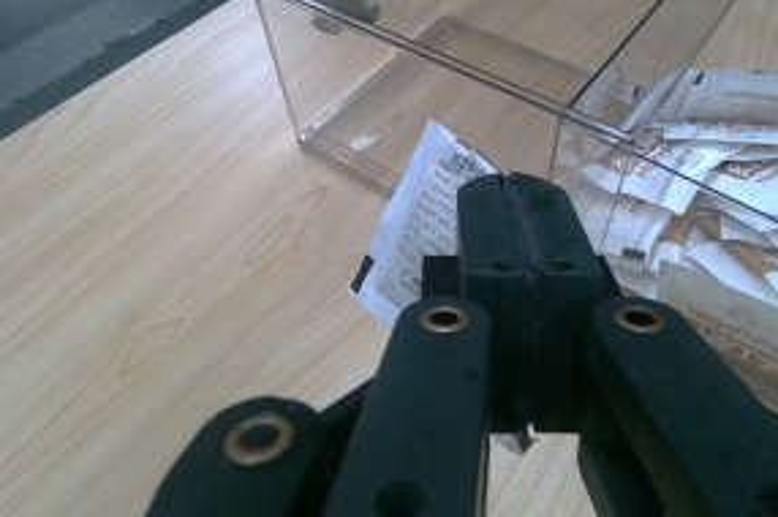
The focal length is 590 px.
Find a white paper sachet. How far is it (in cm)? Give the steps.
Pixel: (414, 232)
Edge pixels: (373, 313), (463, 145)
Size in the image = sqrt((463 - 373)^2 + (313 - 145)^2) = 191 px
Physical size ≈ 4.6 cm
Distance from the camera = focal length * physical size / size in the image = 590 * 4.6 / 191 = 14.2 cm
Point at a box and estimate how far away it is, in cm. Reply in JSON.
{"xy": [496, 6], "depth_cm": 39.0}
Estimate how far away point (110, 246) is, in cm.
30.1
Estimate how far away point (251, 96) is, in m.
0.37
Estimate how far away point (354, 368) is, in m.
0.26
